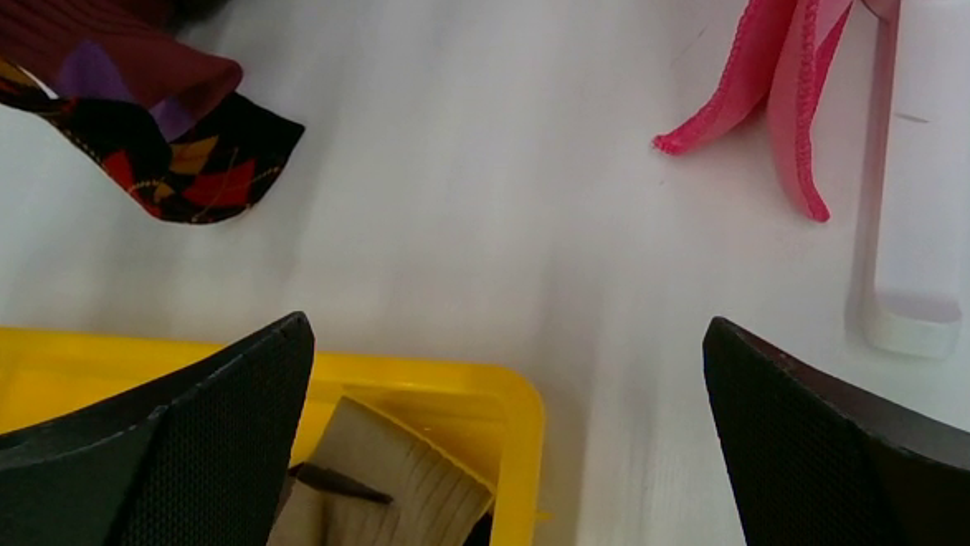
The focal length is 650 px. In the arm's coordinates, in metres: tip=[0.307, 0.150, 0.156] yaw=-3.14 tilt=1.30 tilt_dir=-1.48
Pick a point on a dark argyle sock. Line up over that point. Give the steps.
Dark argyle sock: at (76, 2)
Spot straight below the gripper: (614, 429)
Gap right in the image ≈ -0.245 m
Gap up in the image ≈ 0.206 m
Image right, in the arm's axes = (cos(yaw), sin(yaw)) = (cos(-3.14), sin(-3.14)) = (-1.000, -0.002)
Image up, in the arm's axes = (-sin(yaw), cos(yaw)) = (0.002, -1.000)
Move = gap right · image right + gap up · image up = -0.245 · (-1.000, -0.002) + 0.206 · (0.002, -1.000) = (0.245, -0.206) m
Target = tip + move = (0.307, 0.150) + (0.245, -0.206) = (0.552, -0.056) m
Length of the move = √(0.245² + (-0.206)²) = 0.320 m
Lined up before the move (within 0.02 m)? 0.320 ≥ 0.02, so no
